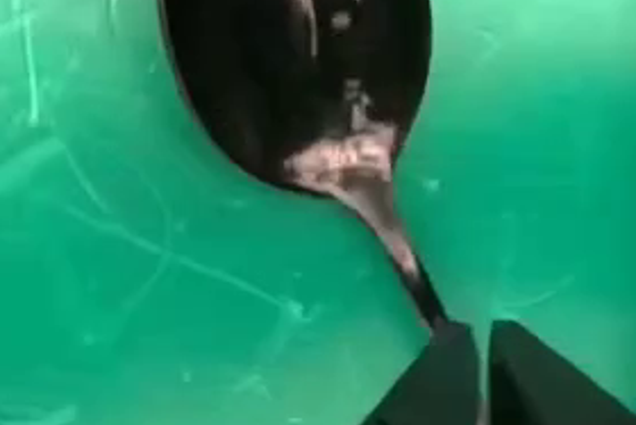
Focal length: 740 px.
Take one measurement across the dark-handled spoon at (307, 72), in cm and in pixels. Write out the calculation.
Actual size ~ 3.9 cm
Opposite edges: (180, 79), (427, 67)
Size in the image = sqrt((427 - 180)**2 + (79 - 67)**2) = 247 px
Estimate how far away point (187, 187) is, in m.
0.113
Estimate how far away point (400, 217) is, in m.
0.125
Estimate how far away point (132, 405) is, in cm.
11.5
